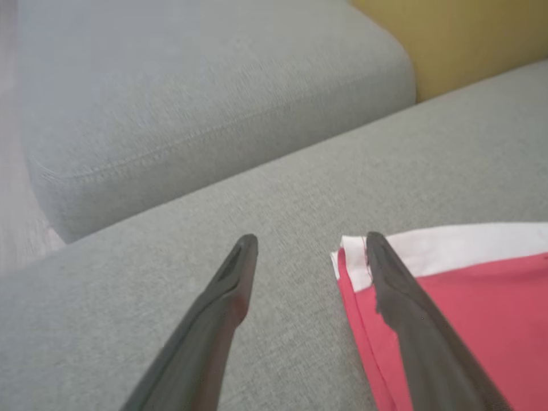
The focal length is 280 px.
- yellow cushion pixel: (x=458, y=40)
